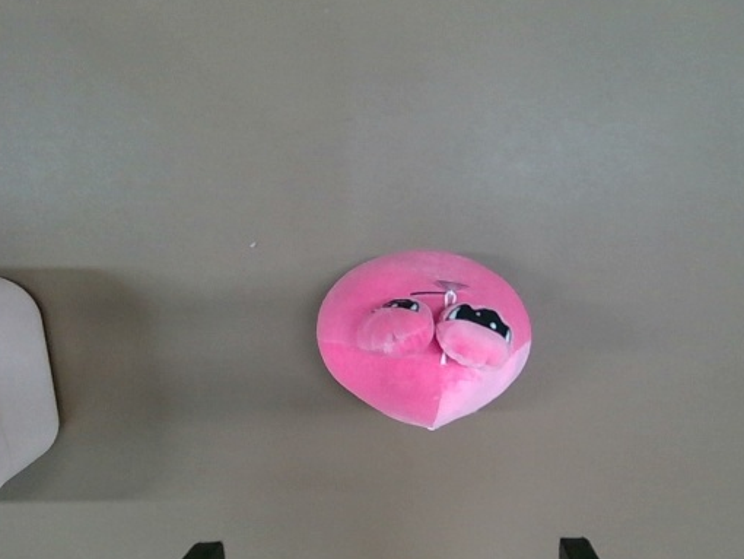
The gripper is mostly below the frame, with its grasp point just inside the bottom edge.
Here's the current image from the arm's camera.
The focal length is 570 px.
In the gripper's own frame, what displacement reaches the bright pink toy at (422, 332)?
Right: 0.007 m; up: 0.041 m; forward: 0.228 m.

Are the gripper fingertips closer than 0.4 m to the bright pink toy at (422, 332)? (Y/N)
Y.

